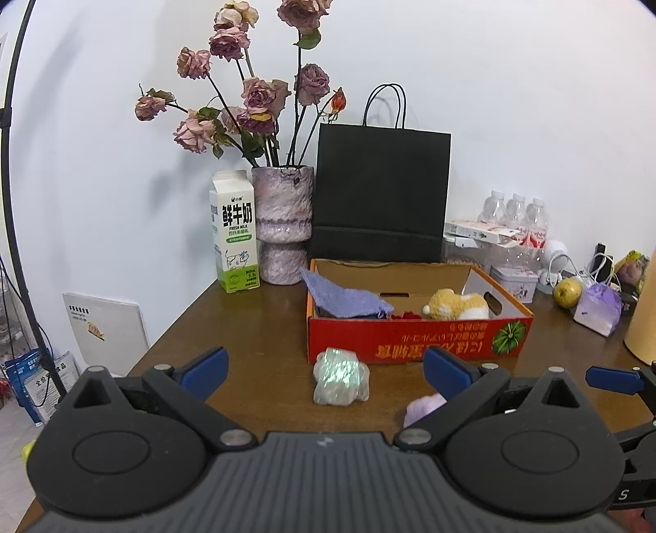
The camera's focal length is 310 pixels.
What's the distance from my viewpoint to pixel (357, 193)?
I'd say 55.6 cm.
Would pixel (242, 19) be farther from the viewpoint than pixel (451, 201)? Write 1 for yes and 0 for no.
0
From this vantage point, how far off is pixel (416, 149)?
Approximately 51.4 cm.
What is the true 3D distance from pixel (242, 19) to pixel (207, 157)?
About 35.4 cm.
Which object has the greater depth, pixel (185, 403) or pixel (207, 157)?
Pixel (207, 157) lies farther out.
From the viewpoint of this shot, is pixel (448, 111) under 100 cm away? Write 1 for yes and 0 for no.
1
